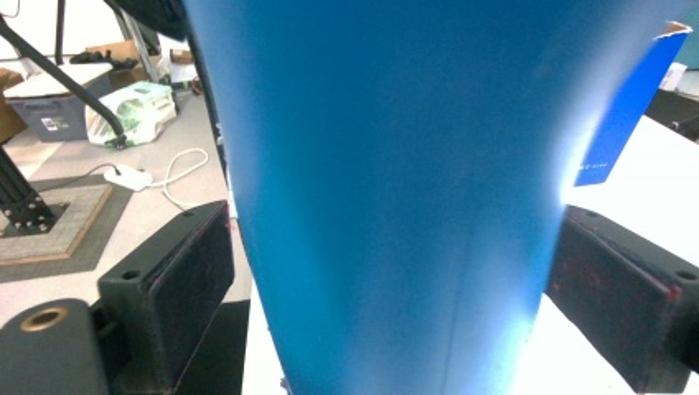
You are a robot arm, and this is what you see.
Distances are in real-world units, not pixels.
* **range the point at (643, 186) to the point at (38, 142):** 3.42 m
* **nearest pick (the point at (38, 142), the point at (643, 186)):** The point at (643, 186)
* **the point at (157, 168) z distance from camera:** 2.14 m
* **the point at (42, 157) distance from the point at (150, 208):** 1.23 m
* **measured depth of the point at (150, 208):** 1.83 m
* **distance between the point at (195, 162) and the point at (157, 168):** 0.22 m
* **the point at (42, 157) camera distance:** 2.39 m
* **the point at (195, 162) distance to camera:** 2.17 m
